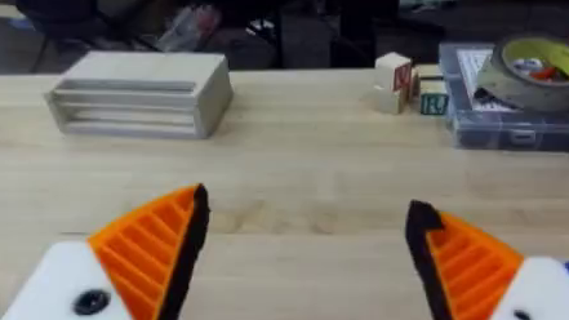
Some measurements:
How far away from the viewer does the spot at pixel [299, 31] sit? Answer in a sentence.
The distance between the lens and the spot at pixel [299, 31] is 307.9 cm.
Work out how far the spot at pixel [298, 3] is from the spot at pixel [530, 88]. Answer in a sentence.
From the spot at pixel [298, 3] to the spot at pixel [530, 88] it is 320.9 cm.
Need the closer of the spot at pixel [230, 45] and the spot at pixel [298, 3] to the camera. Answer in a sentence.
In the comparison between the spot at pixel [230, 45] and the spot at pixel [298, 3], the closer to the camera is the spot at pixel [230, 45].
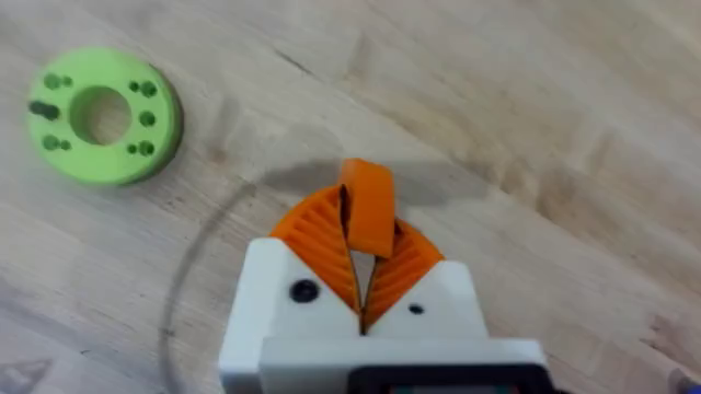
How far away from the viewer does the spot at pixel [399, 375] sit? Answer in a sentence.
The distance between the lens and the spot at pixel [399, 375] is 10.2 cm.
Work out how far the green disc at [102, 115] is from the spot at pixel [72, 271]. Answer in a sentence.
From the green disc at [102, 115] to the spot at pixel [72, 271] it is 10.9 cm.
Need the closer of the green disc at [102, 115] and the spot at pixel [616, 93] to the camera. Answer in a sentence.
In the comparison between the green disc at [102, 115] and the spot at pixel [616, 93], the closer to the camera is the green disc at [102, 115].
